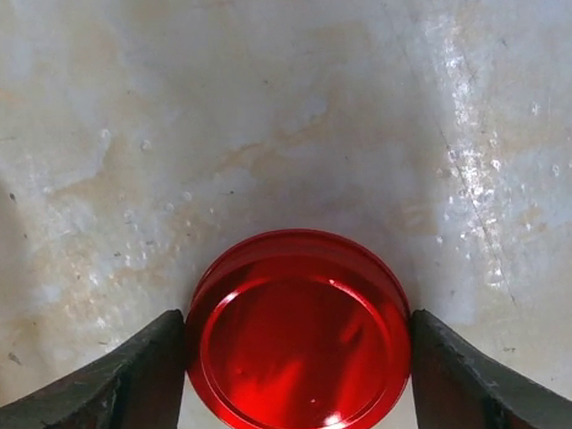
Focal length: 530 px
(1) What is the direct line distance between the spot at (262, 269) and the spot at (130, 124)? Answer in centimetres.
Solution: 5.0 cm.
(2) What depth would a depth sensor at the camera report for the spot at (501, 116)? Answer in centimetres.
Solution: 12.8 cm.
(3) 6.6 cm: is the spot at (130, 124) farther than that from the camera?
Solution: Yes.
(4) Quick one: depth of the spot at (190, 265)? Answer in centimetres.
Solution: 14.9 cm.
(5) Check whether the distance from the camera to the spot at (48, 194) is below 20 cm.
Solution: Yes.
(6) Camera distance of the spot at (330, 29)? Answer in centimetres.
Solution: 12.6 cm.
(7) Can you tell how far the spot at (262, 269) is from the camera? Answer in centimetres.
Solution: 13.0 cm.
